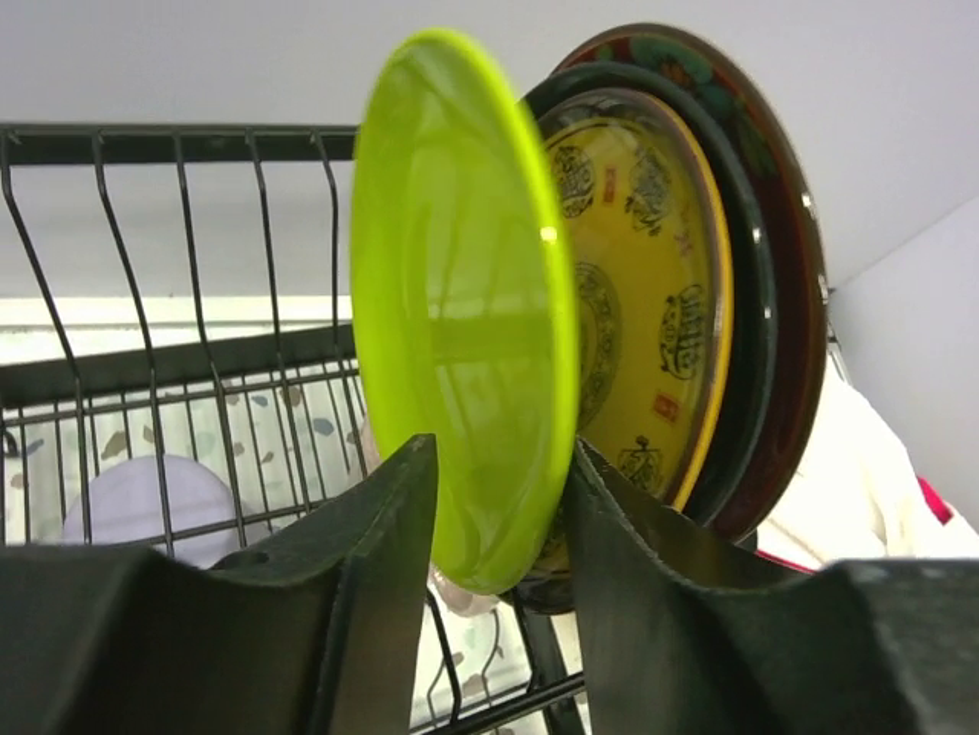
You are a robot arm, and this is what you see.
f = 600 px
Right now, the yellow patterned round plate @ (x=640, y=198) is 0.075 metres from the gripper tips.
